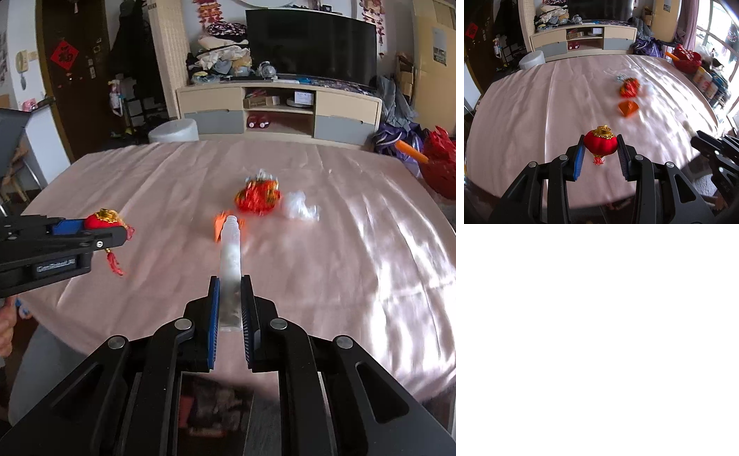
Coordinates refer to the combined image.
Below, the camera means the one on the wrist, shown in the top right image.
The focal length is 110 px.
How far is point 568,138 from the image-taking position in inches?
8.00

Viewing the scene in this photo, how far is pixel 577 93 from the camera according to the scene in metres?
0.284

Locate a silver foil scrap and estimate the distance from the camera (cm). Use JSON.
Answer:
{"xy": [619, 77], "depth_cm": 33.3}

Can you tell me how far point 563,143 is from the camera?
0.640 ft

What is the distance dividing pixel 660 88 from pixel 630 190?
0.319 metres

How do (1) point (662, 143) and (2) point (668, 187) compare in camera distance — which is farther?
(1) point (662, 143)

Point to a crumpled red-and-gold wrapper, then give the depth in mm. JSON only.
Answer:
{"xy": [630, 87], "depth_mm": 271}

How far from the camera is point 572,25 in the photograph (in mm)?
1044

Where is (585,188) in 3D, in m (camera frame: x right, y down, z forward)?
(-0.028, 0.133, 0.145)

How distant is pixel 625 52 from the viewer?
141.6 centimetres

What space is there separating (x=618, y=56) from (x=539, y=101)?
1.305ft

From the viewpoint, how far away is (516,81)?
327 mm

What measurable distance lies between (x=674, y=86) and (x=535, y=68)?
1.951 ft

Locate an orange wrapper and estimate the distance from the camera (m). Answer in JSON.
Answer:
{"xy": [628, 107], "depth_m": 0.233}

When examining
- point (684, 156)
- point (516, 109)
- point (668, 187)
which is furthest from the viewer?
point (516, 109)

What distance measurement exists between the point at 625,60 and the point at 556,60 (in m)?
1.245

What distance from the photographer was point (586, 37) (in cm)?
118.7

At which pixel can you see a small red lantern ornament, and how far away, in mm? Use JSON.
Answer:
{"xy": [601, 144], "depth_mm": 95}

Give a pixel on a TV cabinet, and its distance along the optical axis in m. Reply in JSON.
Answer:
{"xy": [584, 43], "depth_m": 1.383}

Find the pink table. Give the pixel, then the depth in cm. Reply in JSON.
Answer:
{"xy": [532, 103], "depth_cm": 25.4}

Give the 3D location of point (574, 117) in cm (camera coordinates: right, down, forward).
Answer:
(-6.3, 1.5, 23.6)

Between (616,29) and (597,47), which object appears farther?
(597,47)

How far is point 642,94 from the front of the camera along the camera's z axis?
0.973 ft
